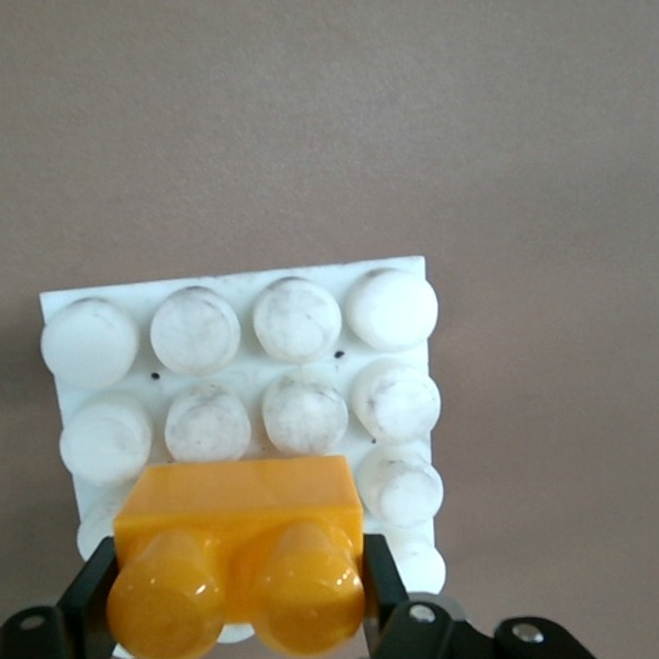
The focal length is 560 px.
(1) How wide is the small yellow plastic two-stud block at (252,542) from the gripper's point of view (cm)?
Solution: about 5.7 centimeters
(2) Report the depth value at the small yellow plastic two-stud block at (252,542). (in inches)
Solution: about 5.4 inches
